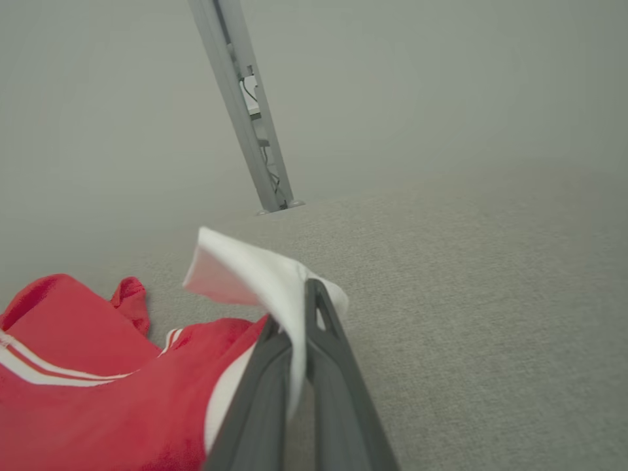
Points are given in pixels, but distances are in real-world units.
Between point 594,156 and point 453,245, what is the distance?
0.657 metres

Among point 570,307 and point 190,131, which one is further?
point 190,131

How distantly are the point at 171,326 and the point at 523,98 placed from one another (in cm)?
70.1

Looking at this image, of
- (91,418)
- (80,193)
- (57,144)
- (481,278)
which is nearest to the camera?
(91,418)

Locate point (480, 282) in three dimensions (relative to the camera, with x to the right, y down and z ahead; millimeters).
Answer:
(109, 31, 213)

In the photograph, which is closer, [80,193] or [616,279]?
[616,279]

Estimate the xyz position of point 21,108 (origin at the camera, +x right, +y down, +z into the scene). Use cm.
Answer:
(-51.9, -22.8, 54.9)

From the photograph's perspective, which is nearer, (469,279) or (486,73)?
(469,279)

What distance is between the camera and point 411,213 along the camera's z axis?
1.018 feet

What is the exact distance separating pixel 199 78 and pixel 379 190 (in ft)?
1.279

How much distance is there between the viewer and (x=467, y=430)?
0.139 m

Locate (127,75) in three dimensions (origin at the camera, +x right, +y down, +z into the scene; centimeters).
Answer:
(-31.7, -27.1, 54.6)

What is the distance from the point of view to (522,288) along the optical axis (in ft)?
0.663

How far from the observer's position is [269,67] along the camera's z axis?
1.871 feet

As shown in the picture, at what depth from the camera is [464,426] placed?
141mm

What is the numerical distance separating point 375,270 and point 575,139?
0.666 metres

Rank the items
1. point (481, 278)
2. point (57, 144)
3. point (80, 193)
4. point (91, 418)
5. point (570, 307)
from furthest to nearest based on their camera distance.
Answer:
point (80, 193), point (57, 144), point (481, 278), point (570, 307), point (91, 418)

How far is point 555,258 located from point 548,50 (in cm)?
54.4

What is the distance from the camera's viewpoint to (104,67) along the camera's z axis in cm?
53.6

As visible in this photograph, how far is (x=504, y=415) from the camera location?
0.464 ft

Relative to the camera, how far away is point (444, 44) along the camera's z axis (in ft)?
1.861

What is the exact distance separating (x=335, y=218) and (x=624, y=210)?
0.237 metres

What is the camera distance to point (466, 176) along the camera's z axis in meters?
0.363
